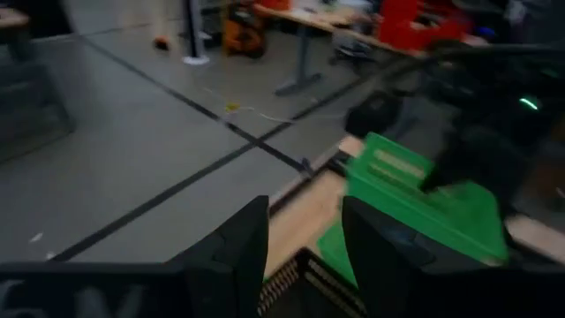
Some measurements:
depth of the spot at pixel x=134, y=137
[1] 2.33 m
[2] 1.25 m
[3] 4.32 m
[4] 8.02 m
[1] 2.33 m

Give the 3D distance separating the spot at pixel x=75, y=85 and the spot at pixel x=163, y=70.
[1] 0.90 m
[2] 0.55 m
[1] 0.90 m

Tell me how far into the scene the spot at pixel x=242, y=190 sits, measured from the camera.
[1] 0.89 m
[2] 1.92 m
[2] 1.92 m

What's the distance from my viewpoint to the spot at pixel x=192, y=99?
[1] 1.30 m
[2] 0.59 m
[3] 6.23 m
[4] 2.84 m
[4] 2.84 m

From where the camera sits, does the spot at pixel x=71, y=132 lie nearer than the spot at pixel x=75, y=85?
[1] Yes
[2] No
[1] Yes

